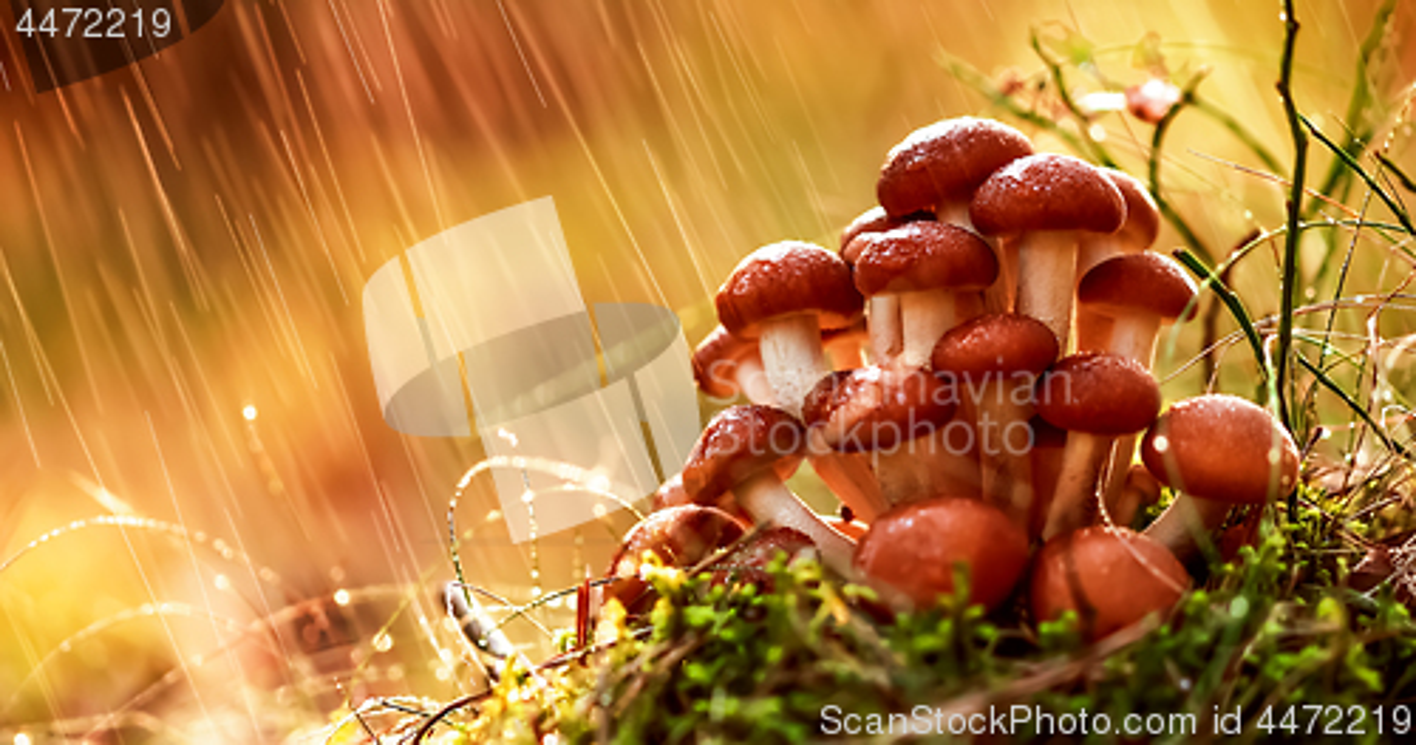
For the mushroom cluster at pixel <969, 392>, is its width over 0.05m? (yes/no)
yes
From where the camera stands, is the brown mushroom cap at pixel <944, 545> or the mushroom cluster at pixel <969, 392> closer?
the brown mushroom cap
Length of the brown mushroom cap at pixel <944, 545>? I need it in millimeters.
28mm
